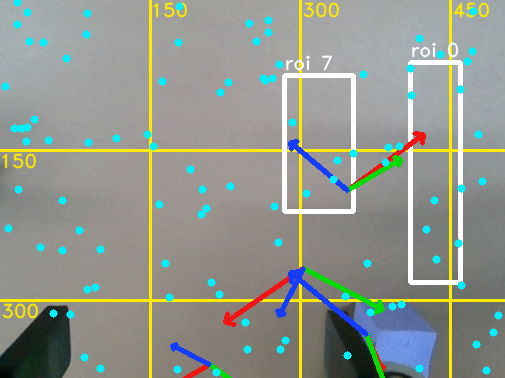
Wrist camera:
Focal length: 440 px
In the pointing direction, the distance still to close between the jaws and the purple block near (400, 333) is 24.9 centimeters.
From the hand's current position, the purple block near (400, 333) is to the right.
